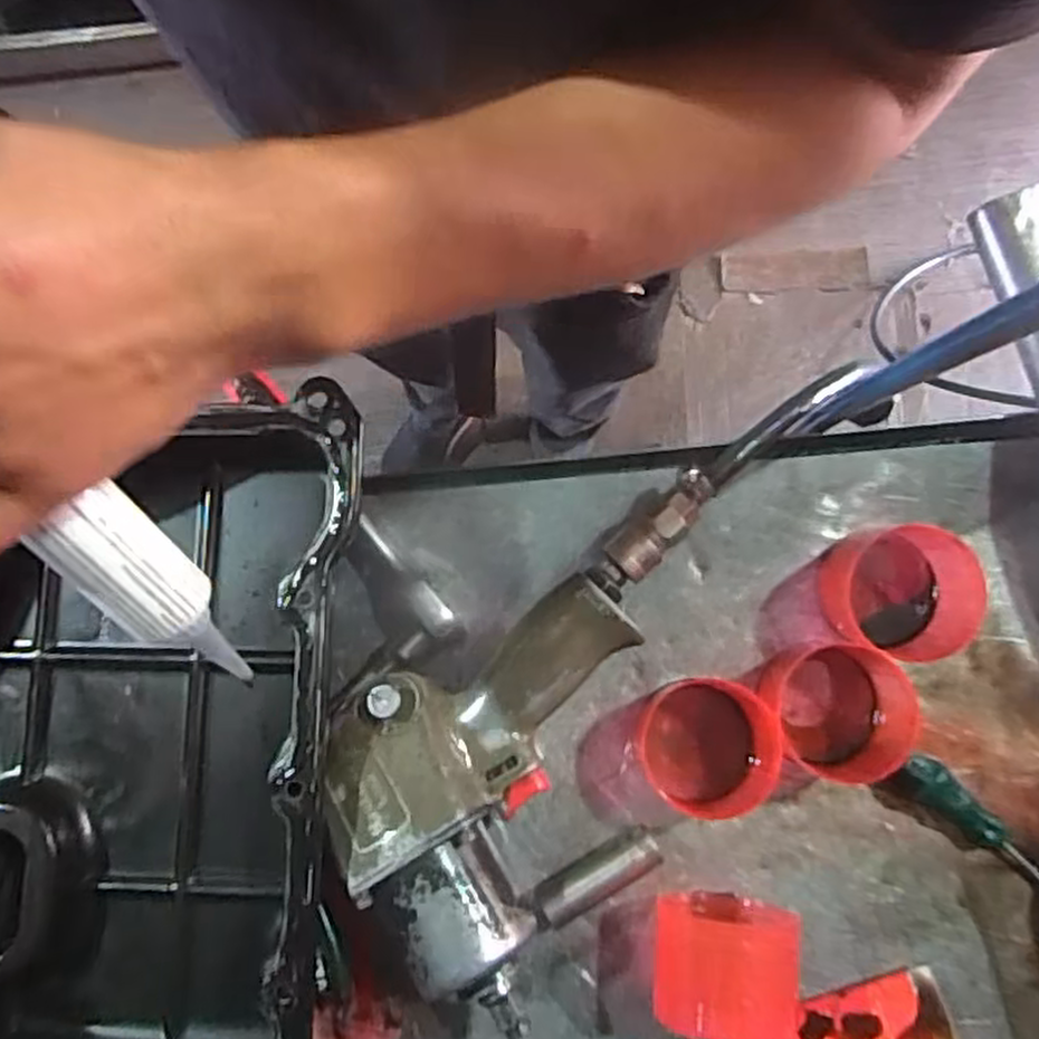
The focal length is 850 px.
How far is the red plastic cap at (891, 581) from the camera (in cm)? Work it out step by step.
Edge pixels: (817, 594), (988, 594)
Real span ≈ 8.6 cm
Span in pixels = 988 - 817 = 171 px
Distance from the camera = focal length · real span / span in pixels = 850 · 8.6 / 171 = 42.7 cm
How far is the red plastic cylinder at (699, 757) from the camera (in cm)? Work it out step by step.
Edge pixels: (631, 748), (783, 748)
Real span ≈ 7.6 cm
Span in pixels = 783 - 631 = 152 px
Distance from the camera = focal length · real span / span in pixels = 850 · 7.6 / 152 = 42.5 cm
